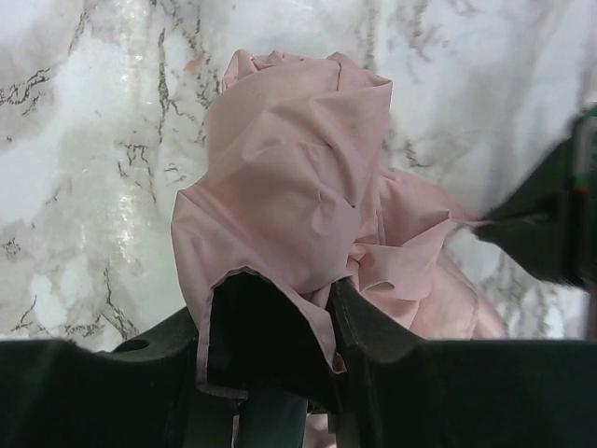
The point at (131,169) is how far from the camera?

about 16.9 cm

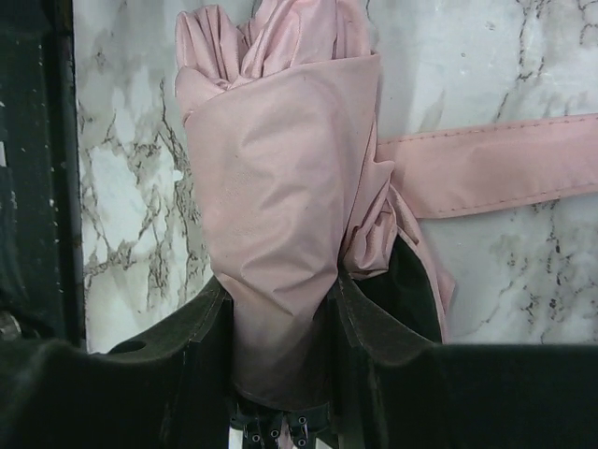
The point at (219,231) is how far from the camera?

about 10.8 cm

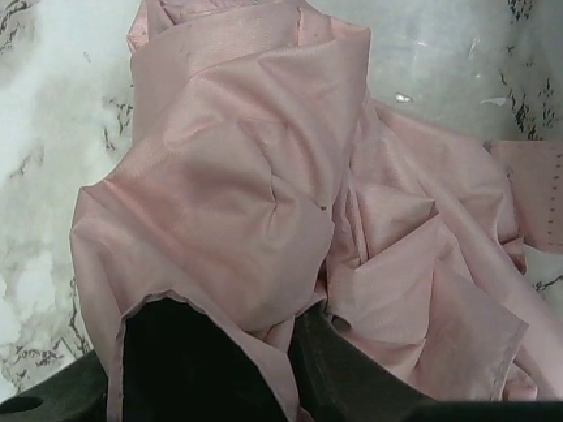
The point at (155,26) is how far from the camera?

about 11.5 cm

